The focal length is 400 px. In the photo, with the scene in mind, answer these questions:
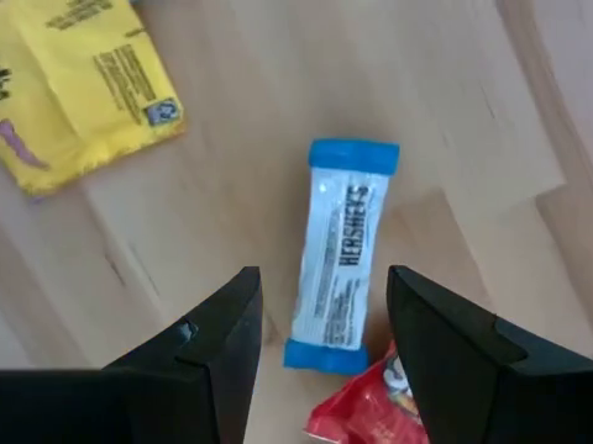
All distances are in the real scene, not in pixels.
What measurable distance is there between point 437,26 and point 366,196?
0.225 feet

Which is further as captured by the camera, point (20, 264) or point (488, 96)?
point (20, 264)

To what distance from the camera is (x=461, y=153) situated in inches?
6.18

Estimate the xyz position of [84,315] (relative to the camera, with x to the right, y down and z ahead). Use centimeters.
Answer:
(-9.7, 4.3, 18.5)

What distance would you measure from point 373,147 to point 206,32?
7.8 centimetres

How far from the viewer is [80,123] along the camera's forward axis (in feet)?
0.508

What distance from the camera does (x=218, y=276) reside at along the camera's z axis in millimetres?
176

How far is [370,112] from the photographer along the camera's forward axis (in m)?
0.156

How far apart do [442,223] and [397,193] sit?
2.3 centimetres

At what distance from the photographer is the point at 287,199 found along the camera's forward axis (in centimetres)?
16.6

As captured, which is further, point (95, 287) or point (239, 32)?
point (95, 287)

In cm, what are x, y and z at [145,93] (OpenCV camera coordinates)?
(-5.8, -5.0, 15.5)

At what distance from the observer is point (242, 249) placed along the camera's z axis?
172mm

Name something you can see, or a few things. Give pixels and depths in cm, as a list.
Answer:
- candy (342, 254): 15.2 cm
- table (484, 112): 15.3 cm

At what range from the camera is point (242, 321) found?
0.075 metres

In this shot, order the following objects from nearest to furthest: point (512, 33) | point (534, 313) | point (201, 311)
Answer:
point (201, 311), point (512, 33), point (534, 313)

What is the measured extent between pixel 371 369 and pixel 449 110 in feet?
0.351

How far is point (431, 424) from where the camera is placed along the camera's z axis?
3.28 inches
